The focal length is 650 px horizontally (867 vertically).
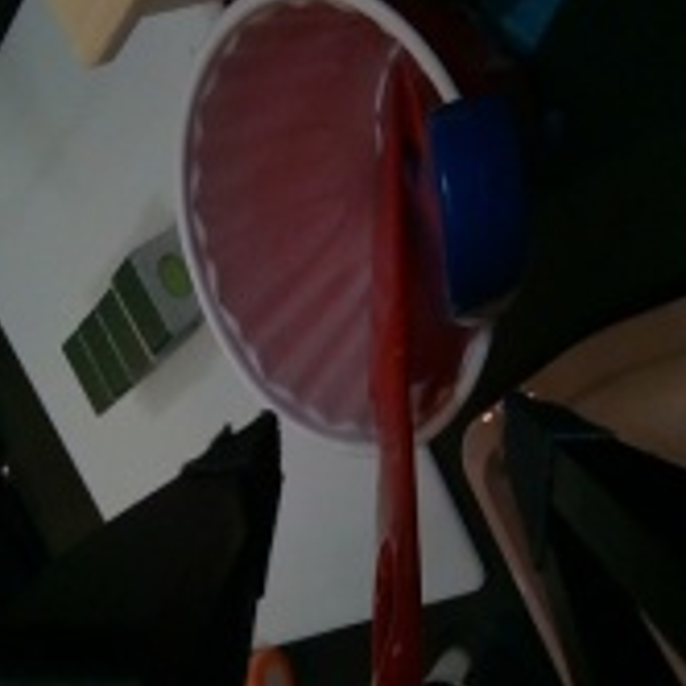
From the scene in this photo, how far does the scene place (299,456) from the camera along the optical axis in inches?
14.26

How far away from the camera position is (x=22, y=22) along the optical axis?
0.365 metres

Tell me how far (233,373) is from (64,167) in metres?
0.138

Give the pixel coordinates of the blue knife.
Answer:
(477,196)

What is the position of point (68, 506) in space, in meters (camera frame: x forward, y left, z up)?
(0.503, 0.213, -0.095)

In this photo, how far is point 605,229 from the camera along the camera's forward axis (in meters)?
0.245

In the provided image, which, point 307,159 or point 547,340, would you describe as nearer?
point 307,159

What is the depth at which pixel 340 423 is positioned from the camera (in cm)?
19.7

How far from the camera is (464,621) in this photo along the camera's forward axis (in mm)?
340

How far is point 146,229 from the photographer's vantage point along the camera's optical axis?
1.203 feet

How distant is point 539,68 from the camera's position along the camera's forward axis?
0.783 ft

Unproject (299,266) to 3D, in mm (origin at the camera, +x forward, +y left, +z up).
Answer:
(227, 15, 20)

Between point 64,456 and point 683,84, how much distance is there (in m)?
0.438

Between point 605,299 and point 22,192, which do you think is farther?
point 22,192

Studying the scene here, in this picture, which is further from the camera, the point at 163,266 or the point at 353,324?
the point at 163,266

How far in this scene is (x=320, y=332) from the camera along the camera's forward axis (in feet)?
0.721

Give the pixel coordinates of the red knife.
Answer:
[386,452]

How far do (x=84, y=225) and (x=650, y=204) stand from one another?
311 millimetres

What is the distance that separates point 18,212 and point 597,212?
353mm
